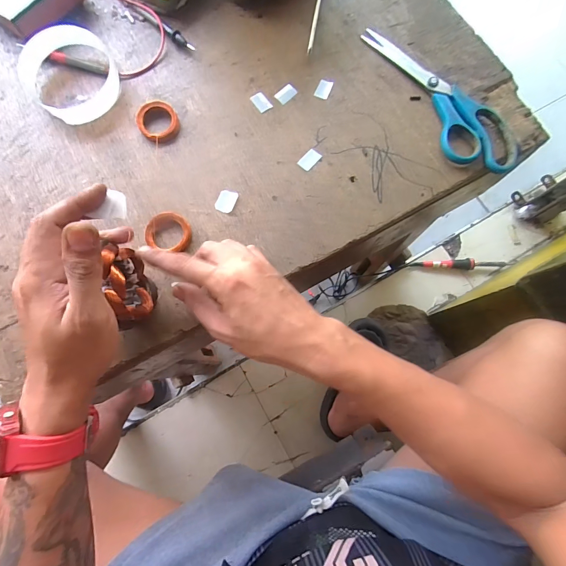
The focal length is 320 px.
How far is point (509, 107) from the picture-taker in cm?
38.4

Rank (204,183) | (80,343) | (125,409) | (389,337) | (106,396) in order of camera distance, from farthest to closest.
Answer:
(389,337) > (125,409) > (106,396) > (204,183) > (80,343)

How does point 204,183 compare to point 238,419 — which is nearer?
point 204,183

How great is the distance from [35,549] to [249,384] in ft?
1.82

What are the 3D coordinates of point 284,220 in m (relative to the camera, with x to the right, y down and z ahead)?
(0.001, -0.065, 0.342)

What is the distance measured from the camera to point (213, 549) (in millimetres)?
392

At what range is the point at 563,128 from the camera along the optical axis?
1260mm

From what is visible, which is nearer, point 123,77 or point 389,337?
point 123,77

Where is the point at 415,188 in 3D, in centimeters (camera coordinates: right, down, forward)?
(14.4, -10.2, 35.2)

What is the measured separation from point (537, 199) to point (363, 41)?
0.72 m

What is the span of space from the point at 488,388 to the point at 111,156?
1.655 ft

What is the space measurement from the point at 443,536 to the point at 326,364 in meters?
0.27

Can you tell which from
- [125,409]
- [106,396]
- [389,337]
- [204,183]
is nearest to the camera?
[204,183]

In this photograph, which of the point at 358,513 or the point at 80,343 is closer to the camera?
the point at 80,343

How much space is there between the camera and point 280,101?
1.239 ft

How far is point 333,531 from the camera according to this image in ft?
1.14

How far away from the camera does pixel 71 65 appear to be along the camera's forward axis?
0.39m

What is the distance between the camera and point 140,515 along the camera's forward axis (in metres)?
0.44

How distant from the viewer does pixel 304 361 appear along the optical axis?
253mm

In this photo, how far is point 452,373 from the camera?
43.3 centimetres

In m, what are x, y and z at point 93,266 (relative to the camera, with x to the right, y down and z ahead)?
(-0.126, -0.011, 0.217)

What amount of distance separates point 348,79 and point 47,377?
423mm

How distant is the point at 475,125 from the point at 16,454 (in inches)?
20.05
